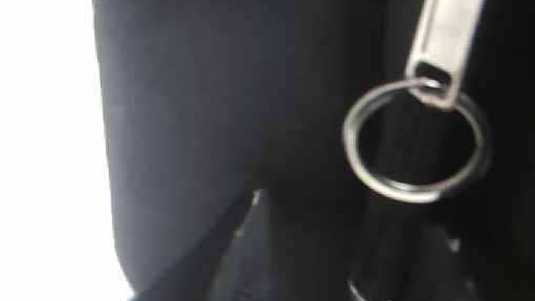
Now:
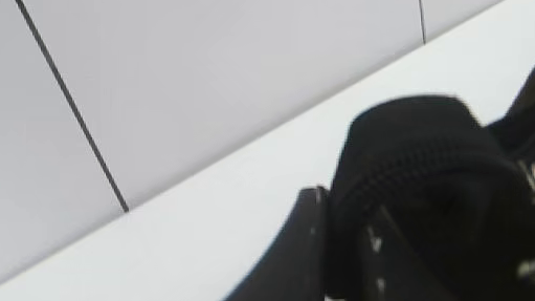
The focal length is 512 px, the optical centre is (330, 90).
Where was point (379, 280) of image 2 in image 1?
on the gripper
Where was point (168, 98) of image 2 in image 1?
out of view
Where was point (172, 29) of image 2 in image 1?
out of view
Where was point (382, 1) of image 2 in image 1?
out of view
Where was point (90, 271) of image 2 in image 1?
out of view
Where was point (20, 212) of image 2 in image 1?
out of view
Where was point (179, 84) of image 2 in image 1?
out of view
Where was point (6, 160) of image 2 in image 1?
out of view
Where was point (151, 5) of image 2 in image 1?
out of view
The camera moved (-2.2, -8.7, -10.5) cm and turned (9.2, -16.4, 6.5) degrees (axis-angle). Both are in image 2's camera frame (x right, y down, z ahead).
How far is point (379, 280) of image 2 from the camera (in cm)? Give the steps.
Same point in image 1: it moves with the camera, so can't triangulate
Depth by eye ~ 7.9 cm
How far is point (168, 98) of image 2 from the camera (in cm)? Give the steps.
Same point in image 1: out of view, so can't triangulate
Depth by eye ~ 51.8 cm
